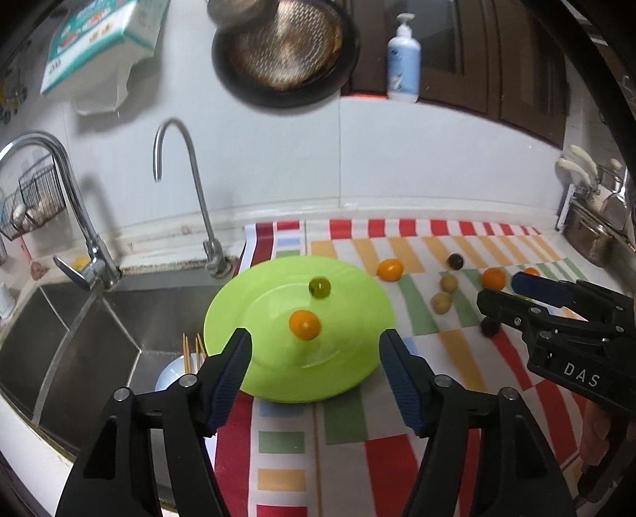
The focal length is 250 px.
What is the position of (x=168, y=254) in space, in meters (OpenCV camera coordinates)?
(-0.303, -0.012, 0.432)

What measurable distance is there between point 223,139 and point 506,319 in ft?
1.452

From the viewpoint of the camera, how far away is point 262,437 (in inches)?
6.72

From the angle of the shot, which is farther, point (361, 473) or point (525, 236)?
point (525, 236)

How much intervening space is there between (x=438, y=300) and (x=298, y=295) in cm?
18.3

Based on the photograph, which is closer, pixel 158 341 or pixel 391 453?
pixel 391 453

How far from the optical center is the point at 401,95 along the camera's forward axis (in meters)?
0.352

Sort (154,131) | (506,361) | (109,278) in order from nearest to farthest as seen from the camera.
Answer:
(506,361), (154,131), (109,278)

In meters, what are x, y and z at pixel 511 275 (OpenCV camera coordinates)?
(0.351, 0.025, 0.342)

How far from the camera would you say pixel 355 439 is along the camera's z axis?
0.169m

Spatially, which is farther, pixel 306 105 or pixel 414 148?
pixel 414 148

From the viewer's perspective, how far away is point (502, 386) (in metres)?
0.187

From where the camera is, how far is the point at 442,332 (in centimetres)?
26.1

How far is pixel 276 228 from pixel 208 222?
132mm

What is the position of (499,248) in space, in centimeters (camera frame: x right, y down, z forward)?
(38.2, -2.6, 41.3)

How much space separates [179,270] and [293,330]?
0.287 meters

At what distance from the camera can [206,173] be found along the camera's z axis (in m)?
0.395

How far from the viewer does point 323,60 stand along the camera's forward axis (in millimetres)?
271

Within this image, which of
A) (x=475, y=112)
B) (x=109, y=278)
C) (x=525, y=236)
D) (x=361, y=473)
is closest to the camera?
(x=361, y=473)

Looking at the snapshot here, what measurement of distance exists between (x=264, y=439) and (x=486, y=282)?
35.7 centimetres

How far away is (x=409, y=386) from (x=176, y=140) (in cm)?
47.1

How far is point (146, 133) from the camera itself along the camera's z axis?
32.7 cm

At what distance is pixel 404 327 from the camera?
0.894 feet
